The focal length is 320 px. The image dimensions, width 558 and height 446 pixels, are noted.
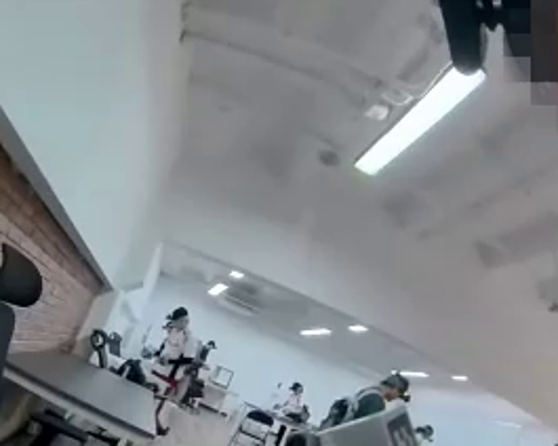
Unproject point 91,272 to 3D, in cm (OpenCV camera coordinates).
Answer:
(-138.0, 34.7, 209.6)

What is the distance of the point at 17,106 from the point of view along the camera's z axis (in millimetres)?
566

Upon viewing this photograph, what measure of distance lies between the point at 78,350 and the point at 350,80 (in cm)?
281.6

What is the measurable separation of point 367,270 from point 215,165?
200.9cm

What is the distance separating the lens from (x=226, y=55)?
7.218ft

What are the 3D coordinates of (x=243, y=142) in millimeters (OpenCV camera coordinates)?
(-308, -770, 3128)

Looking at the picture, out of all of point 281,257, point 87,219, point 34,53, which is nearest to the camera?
point 34,53

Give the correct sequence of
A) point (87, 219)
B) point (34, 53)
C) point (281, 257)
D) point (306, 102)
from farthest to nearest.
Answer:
point (281, 257) → point (306, 102) → point (87, 219) → point (34, 53)

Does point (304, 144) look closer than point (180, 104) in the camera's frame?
No

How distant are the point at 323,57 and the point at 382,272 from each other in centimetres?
259.9

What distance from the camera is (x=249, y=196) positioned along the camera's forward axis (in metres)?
3.520

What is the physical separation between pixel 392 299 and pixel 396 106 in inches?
93.71

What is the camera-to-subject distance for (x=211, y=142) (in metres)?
3.236

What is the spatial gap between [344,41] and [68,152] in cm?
164.0

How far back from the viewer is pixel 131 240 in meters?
2.535

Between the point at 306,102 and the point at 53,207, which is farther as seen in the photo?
the point at 306,102

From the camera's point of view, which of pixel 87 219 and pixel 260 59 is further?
pixel 260 59

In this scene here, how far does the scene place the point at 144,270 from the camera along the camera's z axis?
279.2cm

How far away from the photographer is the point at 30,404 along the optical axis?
1466 millimetres

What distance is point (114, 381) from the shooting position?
1.713 m

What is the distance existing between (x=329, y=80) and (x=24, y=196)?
5.807ft

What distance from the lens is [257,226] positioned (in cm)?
344.3

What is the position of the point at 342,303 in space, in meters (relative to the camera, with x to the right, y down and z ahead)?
(0.692, 0.827, 3.530)
